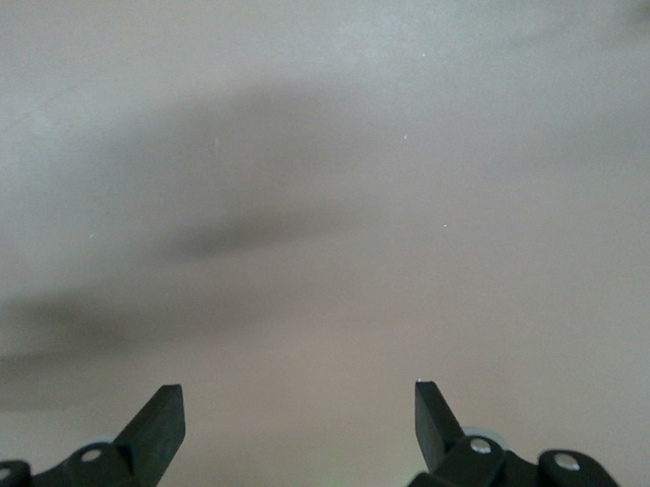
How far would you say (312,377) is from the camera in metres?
0.539

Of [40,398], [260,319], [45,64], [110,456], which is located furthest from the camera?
[40,398]

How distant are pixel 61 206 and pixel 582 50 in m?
0.564

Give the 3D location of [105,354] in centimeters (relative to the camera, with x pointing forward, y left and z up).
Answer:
(52.3, 29.9, -14.7)

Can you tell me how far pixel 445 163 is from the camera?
0.417 meters

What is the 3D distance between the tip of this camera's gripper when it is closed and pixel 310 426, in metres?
0.463

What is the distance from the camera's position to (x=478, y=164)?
418 millimetres

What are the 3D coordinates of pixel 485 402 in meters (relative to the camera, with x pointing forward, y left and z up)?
(0.556, -0.226, -0.224)

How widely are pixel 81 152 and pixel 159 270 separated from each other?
6.02 inches

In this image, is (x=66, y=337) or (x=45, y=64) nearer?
(x=45, y=64)

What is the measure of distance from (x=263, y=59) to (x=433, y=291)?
32.2 centimetres

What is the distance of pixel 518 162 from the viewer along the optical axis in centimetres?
41.7

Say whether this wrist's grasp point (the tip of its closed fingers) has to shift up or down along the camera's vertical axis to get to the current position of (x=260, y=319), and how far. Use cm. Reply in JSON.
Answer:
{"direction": "down", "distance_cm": 3.4}

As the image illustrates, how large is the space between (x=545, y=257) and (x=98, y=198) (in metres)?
0.519

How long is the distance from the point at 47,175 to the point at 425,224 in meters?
0.419

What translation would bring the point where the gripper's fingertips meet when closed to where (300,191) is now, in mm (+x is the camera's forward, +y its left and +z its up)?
(267, 19, 119)

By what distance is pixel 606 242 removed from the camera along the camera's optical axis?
45.5cm

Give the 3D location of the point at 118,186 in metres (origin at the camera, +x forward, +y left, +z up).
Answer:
(0.428, 0.229, 0.065)

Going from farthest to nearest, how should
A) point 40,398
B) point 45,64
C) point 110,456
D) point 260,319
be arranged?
point 40,398 > point 260,319 > point 45,64 > point 110,456

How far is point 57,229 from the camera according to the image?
44.9cm

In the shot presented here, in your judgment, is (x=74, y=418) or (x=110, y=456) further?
(x=74, y=418)

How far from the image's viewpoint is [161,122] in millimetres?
400

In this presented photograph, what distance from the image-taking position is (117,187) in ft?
1.405

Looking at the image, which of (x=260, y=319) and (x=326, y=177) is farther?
(x=260, y=319)

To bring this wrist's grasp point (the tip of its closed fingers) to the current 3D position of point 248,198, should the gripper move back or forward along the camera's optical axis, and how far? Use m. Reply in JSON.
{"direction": "forward", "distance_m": 0.270}

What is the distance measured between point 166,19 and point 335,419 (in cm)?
53.5

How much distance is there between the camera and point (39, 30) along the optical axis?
36.6 centimetres
